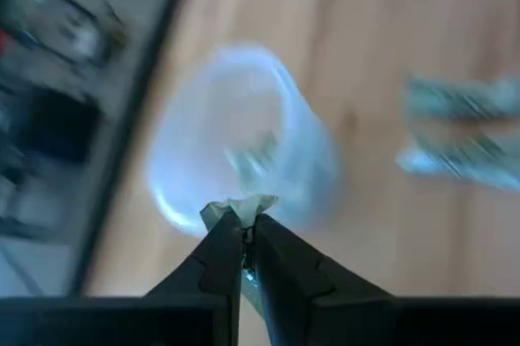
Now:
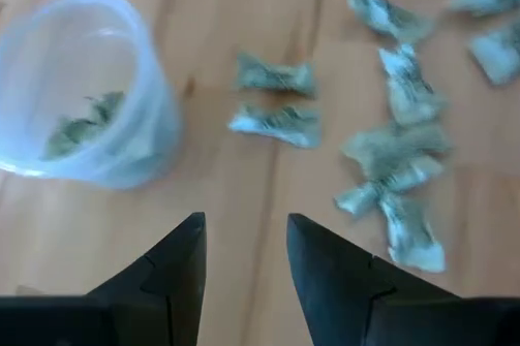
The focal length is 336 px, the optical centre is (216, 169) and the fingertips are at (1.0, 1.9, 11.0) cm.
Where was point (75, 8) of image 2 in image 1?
[228, 67]
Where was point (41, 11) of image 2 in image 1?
[202, 72]
